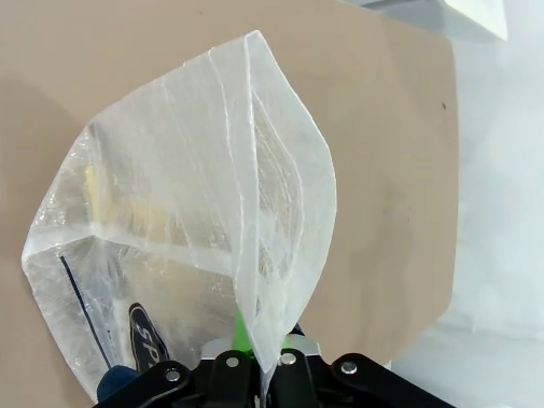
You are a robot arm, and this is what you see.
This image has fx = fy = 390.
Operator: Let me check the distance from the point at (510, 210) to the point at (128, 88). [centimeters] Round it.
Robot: 106cm
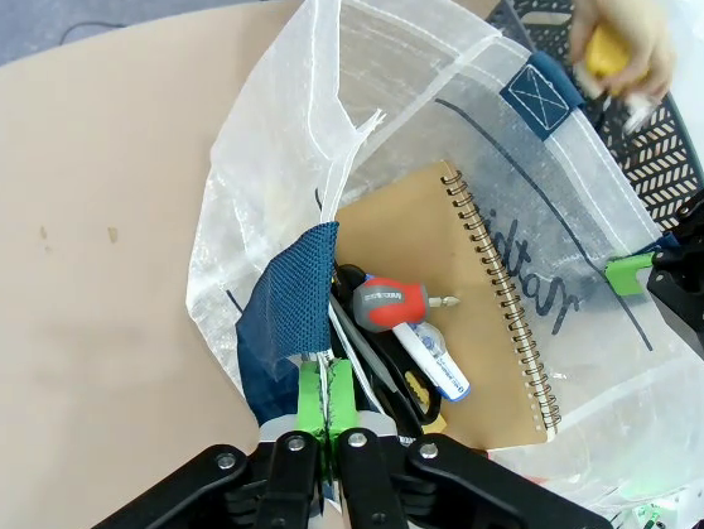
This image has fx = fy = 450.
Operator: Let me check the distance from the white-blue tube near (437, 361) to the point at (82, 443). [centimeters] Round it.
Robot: 27cm
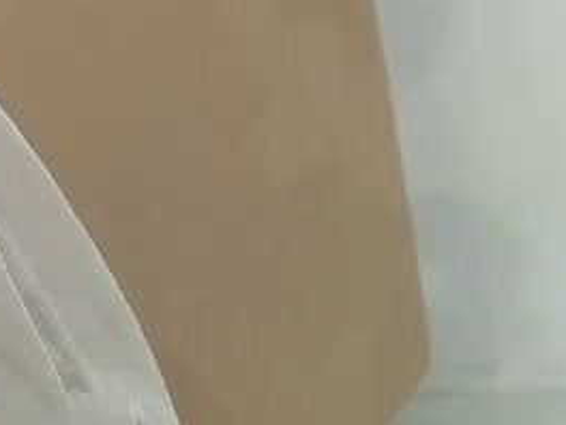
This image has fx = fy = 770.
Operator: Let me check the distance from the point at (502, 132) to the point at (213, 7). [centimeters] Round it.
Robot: 68cm
